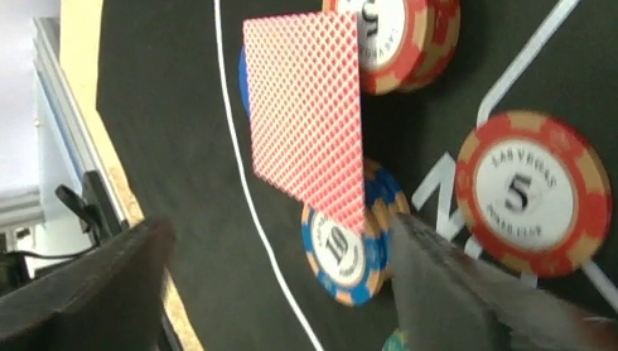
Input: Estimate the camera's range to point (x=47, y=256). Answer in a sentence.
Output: I'd say 41.8 cm.
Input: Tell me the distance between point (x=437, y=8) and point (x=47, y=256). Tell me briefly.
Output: roughly 38.5 cm
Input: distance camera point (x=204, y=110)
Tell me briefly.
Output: Estimated at 27.3 cm.
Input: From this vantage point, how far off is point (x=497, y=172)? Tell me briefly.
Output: Looks like 13.8 cm.
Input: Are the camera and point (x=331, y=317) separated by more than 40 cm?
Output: No.
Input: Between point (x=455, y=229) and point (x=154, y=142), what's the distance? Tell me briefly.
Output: Roughly 23.6 cm.
